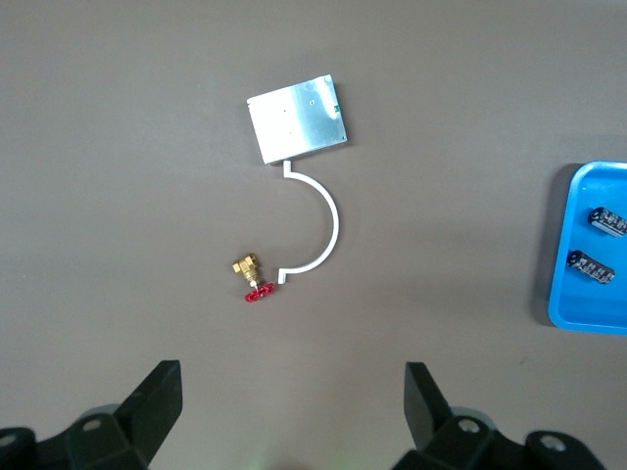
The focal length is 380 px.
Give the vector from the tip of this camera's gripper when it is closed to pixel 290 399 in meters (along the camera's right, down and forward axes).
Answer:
(-0.036, 0.225, 0.512)

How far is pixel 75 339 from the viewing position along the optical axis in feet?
2.243

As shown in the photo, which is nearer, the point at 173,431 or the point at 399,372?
the point at 399,372

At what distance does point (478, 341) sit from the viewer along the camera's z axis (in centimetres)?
63.8

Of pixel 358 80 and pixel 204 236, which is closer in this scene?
pixel 358 80

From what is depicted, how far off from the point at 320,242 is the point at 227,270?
0.545 feet

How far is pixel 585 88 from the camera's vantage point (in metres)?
0.565

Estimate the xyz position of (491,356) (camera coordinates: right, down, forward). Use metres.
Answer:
(0.297, 0.200, 0.641)

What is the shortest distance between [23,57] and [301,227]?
528 mm

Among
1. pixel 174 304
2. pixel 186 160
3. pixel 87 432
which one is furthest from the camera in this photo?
pixel 174 304

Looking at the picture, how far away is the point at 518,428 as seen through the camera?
0.658 m

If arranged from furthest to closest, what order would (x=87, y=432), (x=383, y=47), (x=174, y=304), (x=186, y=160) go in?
1. (x=174, y=304)
2. (x=186, y=160)
3. (x=383, y=47)
4. (x=87, y=432)

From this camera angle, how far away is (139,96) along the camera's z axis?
1.999 feet

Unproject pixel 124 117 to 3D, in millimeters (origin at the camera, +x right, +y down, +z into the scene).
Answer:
(-313, -200, 616)

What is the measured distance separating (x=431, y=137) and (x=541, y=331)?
1.216ft

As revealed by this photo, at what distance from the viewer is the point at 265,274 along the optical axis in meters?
0.643

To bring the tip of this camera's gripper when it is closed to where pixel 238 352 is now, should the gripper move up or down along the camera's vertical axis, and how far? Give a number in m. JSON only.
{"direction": "down", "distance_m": 0.138}

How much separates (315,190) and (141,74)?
335 mm

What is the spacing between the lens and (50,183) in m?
0.641

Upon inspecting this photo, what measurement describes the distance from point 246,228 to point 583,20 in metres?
0.596

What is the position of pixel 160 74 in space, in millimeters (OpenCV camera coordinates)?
(-250, -263, 602)

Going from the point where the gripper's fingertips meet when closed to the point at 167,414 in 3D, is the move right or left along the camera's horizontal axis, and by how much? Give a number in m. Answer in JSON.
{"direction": "left", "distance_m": 0.045}

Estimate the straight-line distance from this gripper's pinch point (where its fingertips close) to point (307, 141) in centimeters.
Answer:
45.6

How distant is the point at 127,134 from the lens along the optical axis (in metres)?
0.620

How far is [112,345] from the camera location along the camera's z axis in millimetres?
681

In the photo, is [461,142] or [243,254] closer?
[461,142]

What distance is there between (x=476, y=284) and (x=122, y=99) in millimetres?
652
